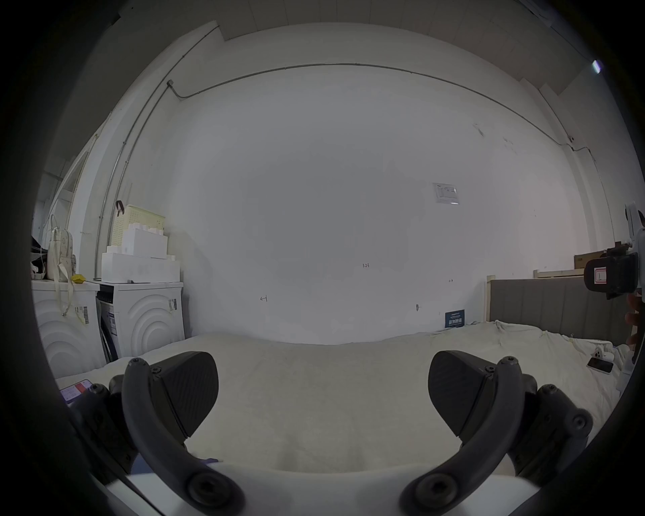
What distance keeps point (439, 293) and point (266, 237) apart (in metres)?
1.210

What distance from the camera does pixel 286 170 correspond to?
1.242m

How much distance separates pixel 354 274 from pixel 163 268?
1.240m

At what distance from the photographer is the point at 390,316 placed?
1113mm

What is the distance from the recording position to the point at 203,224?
123.8 cm

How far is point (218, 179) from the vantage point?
1267mm

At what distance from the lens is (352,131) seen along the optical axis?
1.256 meters

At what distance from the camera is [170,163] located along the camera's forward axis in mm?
1325

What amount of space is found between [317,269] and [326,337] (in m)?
0.429

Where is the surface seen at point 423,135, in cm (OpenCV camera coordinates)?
(83.5, -102.7, 123.1)

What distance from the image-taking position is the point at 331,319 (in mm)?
1127

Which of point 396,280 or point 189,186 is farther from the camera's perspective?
point 189,186

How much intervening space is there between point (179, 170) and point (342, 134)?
58.08 inches

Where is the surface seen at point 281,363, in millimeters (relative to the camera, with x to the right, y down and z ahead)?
(-185, 471, 761)

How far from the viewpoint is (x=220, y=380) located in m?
0.537

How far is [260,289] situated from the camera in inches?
46.06

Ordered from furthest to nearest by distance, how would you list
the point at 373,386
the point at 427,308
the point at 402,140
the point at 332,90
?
1. the point at 332,90
2. the point at 402,140
3. the point at 427,308
4. the point at 373,386

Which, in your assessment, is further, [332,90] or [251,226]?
[332,90]

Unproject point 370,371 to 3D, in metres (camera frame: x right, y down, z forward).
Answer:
(0.192, 0.455, 0.669)

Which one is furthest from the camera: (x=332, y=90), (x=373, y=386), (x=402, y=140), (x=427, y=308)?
(x=332, y=90)

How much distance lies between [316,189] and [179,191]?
1208 millimetres

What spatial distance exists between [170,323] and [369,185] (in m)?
1.596

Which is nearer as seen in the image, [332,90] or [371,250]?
[371,250]
